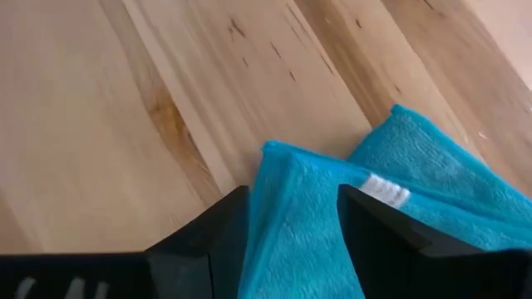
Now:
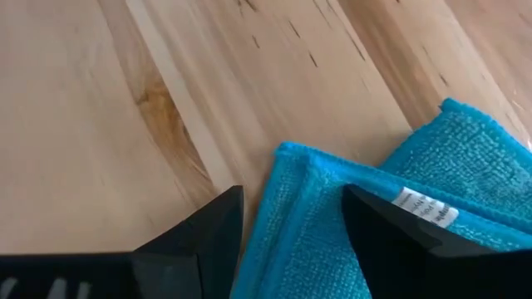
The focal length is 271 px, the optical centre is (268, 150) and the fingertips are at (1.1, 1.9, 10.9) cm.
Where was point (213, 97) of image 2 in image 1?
[211, 108]
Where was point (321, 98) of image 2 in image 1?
[298, 106]
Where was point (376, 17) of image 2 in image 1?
[342, 41]
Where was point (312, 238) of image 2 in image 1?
[294, 223]
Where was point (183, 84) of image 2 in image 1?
[186, 97]
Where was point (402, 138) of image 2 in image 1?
[363, 135]
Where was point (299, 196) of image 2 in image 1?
[283, 185]
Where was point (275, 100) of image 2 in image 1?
[261, 109]
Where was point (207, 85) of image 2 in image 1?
[206, 98]
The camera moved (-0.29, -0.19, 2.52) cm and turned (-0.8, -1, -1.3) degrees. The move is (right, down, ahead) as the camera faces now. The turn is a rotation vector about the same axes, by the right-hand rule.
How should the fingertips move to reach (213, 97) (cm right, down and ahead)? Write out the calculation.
In image 1: (211, 108)
Lens distortion: small
With the camera's turn undone = (211, 108) rotated by (0.8, 1, 1.3) degrees = (217, 103)
Disparity in y = 103 − 97 = 6 px, too small to triangulate
Depth ≈ 10.8 cm
Right of the camera = (x − centre x) × depth ÷ focal length = (213 − 268) × 10.8 ÷ 271 = -2.2 cm
Down from the camera = (y − centre y) × depth ÷ focal length = (97 − 150) × 10.8 ÷ 271 = -2.1 cm
Offset = (right, down, depth) − fingertips = (-2.2, -2.1, 10.8) − (1.1, 1.9, 10.9) = (-3.3, -4.0, -0.1) cm
Would closing now pinch that exact spot? no
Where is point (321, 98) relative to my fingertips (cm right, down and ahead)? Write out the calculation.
In image 1: (298, 106)
Lens distortion: small
With the camera's turn undone = (298, 106) rotated by (0.8, 1, 1.3) degrees = (304, 103)
Disparity in x = 304 − 321 = -17 px
Pixels from centre = 304 − 268 = 36 px
Depth = (focal length × move right − pixels from centre × move ahead) ÷ disparity = (271 × (-0.29) − 36 × 2.52) ÷ (-17) = (-78.59 − 90.72) ÷ (-17) = -169.31 ÷ (-17) = 10.0 cm
Right of the camera = (x − centre x) × depth ÷ focal length = (321 − 268) × 10.0 ÷ 271 = 2.0 cm
Down from the camera = (y − centre y) × depth ÷ focal length = (98 − 150) × 10.0 ÷ 271 = -1.9 cm
Offset = (right, down, depth) − fingertips = (2.0, -1.9, 10.0) − (1.1, 1.9, 10.9) = (0.9, -3.8, -0.9) cm
Would closing now pinch that exact spot? no
